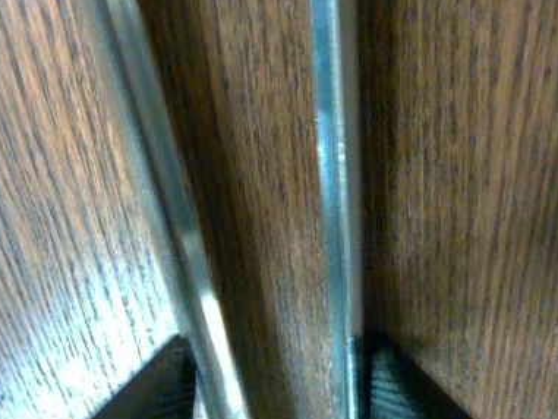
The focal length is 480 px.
the spot at (120, 394) distance to camera (meters) = 0.069
depth at the spot at (333, 347) (meters) = 0.098
shallower of the spot at (497, 66) and the spot at (491, 377) = spot at (497, 66)
distance camera to the spot at (517, 76) (meters) = 0.075
